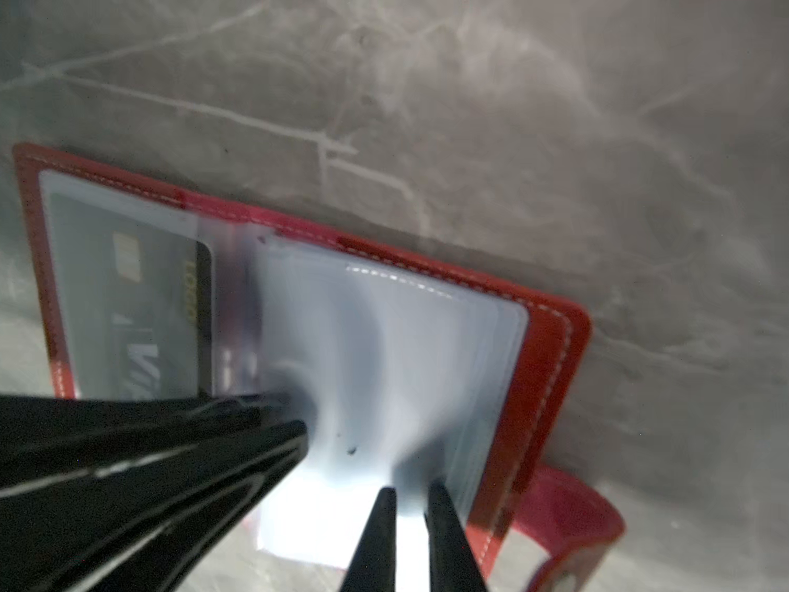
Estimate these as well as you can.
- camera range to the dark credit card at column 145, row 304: 0.105 m.
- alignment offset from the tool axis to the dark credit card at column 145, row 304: Left: 0.078 m and up: 0.041 m.
